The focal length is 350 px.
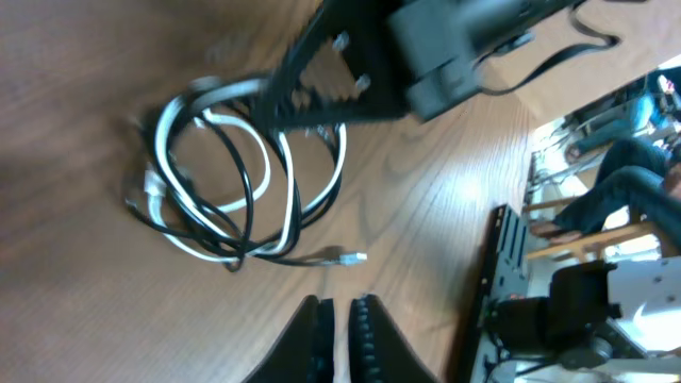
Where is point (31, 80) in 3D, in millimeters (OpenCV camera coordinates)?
(-237, -85, 261)

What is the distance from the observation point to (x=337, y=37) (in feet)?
0.520

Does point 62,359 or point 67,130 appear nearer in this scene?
point 62,359

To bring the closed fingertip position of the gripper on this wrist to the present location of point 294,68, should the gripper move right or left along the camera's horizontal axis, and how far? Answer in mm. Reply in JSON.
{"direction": "left", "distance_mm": 23}

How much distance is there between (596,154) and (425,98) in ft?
11.229

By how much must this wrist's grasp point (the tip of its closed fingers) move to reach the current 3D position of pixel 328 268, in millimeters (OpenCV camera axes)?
(-14, 44, 255)

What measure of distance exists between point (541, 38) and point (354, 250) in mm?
626

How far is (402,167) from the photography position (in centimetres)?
47.0

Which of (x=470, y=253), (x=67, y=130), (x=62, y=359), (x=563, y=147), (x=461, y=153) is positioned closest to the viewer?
(x=62, y=359)

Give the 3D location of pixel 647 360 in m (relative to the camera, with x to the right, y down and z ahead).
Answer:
(0.263, 0.145, 0.296)

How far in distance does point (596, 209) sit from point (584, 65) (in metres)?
1.190

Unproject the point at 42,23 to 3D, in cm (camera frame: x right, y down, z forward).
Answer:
(-24.5, -13.7, 27.9)

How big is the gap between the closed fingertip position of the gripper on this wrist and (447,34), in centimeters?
10.7

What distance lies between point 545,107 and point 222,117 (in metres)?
0.735

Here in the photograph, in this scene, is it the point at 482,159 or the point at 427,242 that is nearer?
the point at 427,242

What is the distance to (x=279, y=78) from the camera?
6.80 inches

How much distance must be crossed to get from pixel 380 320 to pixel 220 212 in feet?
0.844

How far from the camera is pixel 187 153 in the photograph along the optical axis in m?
0.309

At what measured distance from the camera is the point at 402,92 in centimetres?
15.4

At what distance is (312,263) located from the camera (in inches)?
13.46

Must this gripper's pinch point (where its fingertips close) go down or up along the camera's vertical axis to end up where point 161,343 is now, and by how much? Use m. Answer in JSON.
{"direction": "down", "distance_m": 0.076}

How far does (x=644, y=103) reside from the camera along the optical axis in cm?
279.2

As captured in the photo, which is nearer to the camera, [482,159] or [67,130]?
[67,130]

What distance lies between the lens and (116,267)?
25.0 centimetres

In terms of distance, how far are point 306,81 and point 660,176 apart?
171.8cm

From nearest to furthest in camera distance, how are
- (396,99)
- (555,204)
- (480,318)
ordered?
(396,99) < (480,318) < (555,204)

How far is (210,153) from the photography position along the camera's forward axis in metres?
0.322
